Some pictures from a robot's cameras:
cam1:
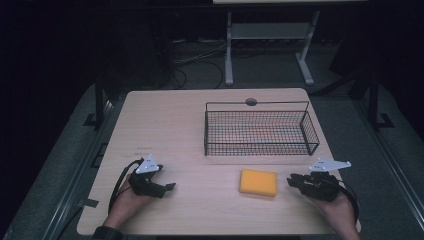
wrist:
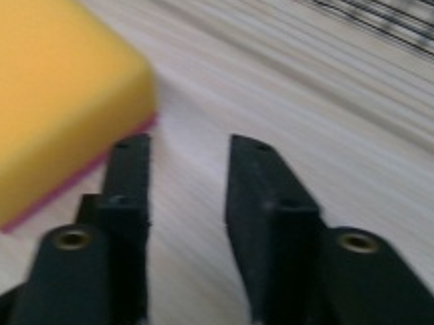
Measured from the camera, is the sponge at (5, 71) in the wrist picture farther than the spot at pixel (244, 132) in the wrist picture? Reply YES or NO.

NO

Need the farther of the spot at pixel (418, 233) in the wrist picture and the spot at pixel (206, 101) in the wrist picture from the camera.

spot at pixel (206, 101) in the wrist picture

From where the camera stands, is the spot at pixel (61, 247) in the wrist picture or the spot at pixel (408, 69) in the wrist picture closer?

spot at pixel (61, 247) in the wrist picture

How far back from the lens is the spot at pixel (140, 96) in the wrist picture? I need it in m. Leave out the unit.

0.140

